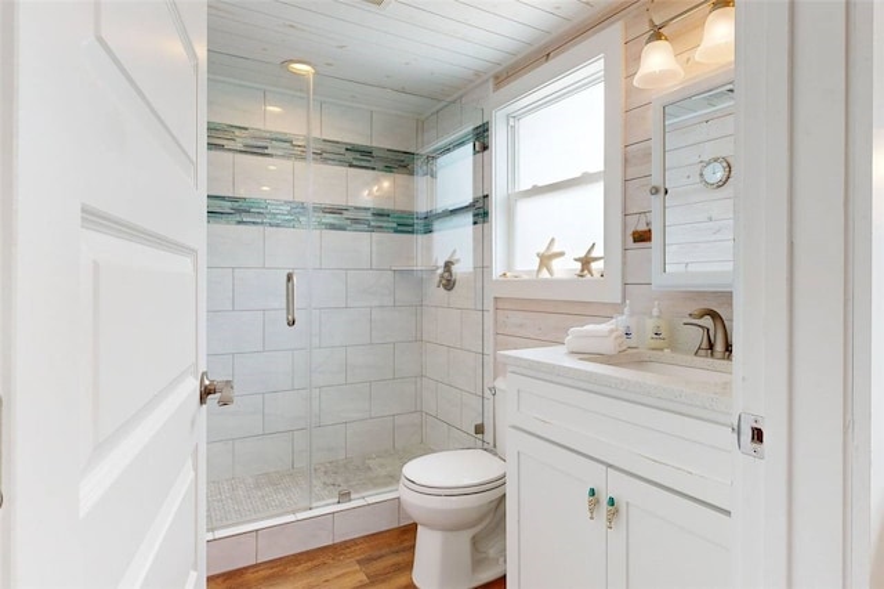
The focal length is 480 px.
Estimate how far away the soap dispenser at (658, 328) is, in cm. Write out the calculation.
Edges: (657, 301), (657, 349)
Real size ~ 16.4 cm
Size in pixels = 349 - 301 = 48 px
Distance from the camera = focal length * real size / size in pixels = 480 * 16.4 / 48 = 164.0 cm
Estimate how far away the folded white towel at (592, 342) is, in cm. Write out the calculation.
Edges: (565, 347), (625, 343)
Real size ~ 19.9 cm
Size in pixels = sqrt((625 - 565)**2 + (347 - 343)**2) = 60 px
Distance from the camera = focal length * real size / size in pixels = 480 * 19.9 / 60 = 159.2 cm
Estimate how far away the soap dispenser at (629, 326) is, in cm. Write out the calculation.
Edges: (623, 305), (636, 346)
Real size ~ 15.4 cm
Size in pixels = sqrt((636 - 623)**2 + (346 - 305)**2) = 43 px
Distance from the camera = focal length * real size / size in pixels = 480 * 15.4 / 43 = 171.9 cm
